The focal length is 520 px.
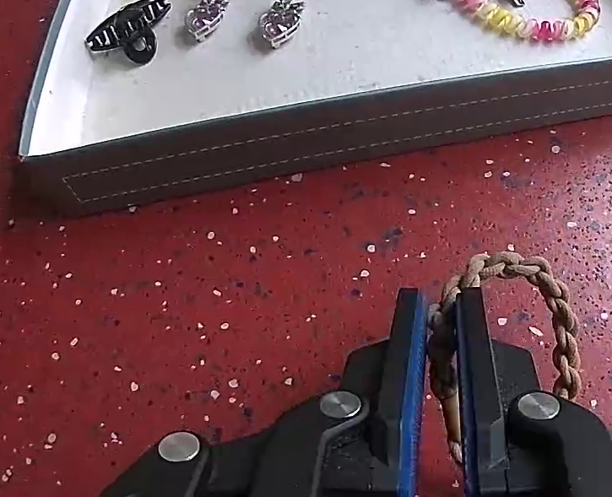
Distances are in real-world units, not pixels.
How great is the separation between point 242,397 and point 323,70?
13.0 cm

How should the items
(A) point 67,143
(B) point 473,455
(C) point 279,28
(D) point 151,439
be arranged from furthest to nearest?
(C) point 279,28, (A) point 67,143, (D) point 151,439, (B) point 473,455

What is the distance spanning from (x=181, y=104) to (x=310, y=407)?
0.503 ft

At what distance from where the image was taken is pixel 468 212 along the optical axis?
0.171 m

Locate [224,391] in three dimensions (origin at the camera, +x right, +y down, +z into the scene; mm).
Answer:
(-26, 43, 154)

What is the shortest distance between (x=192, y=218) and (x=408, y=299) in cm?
9.5

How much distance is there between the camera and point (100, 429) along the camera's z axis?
15.2 centimetres

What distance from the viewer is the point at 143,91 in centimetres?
21.0

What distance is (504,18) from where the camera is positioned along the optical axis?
0.200 metres

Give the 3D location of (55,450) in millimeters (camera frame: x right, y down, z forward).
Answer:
(-86, 68, 150)

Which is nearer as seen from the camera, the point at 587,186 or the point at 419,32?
the point at 587,186

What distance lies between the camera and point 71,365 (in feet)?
0.533

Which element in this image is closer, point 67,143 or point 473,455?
point 473,455

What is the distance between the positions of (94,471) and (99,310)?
5.4cm

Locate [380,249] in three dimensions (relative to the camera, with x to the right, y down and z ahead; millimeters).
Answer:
(24, 0, 169)

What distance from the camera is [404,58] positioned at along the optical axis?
0.662 feet

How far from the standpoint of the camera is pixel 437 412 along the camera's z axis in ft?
0.470

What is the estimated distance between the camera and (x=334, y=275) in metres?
0.167

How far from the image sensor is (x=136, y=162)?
0.536ft

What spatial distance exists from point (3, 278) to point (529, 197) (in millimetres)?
202

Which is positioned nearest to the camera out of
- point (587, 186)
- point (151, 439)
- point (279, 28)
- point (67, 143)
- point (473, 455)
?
point (473, 455)

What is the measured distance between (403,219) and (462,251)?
0.074 ft

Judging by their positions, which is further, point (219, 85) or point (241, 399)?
point (219, 85)
